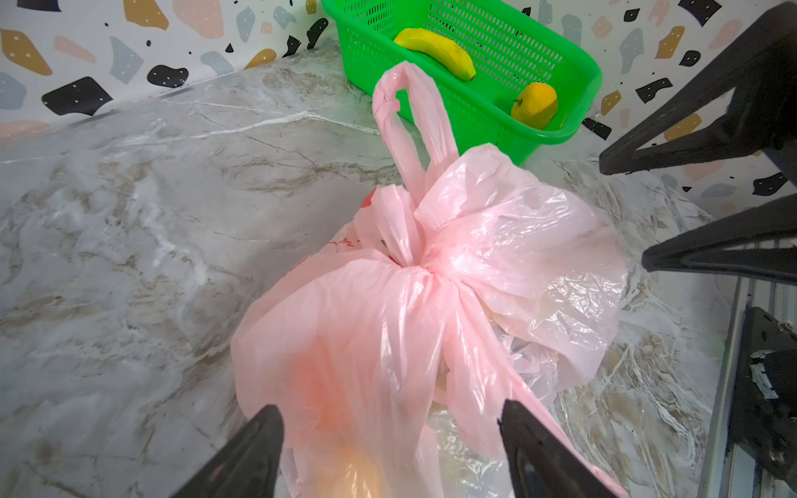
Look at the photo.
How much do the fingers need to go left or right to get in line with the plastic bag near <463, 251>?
Right 3.6 cm
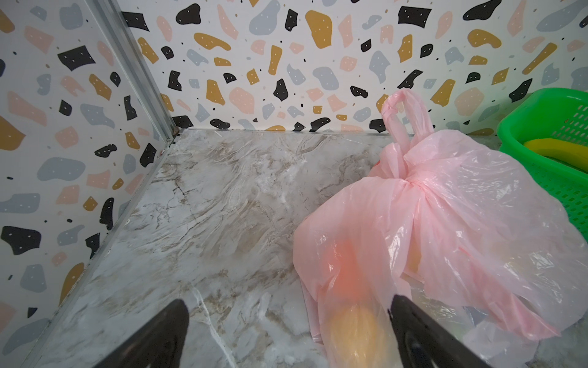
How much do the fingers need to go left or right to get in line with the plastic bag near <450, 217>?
Right 12.5 cm
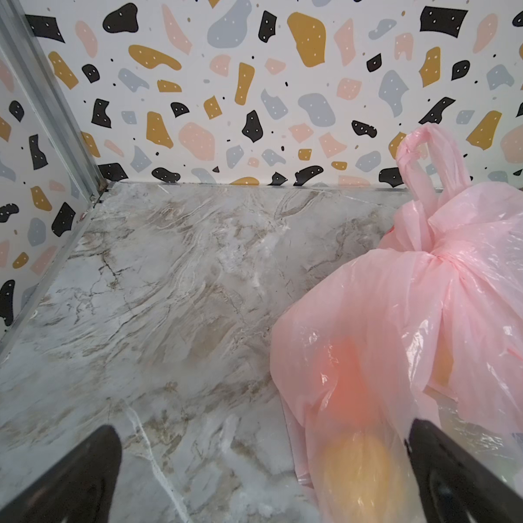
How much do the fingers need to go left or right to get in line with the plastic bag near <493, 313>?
Right 12.4 cm
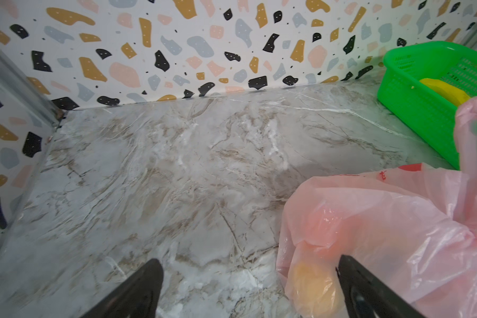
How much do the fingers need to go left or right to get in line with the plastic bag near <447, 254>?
Right 15.9 cm
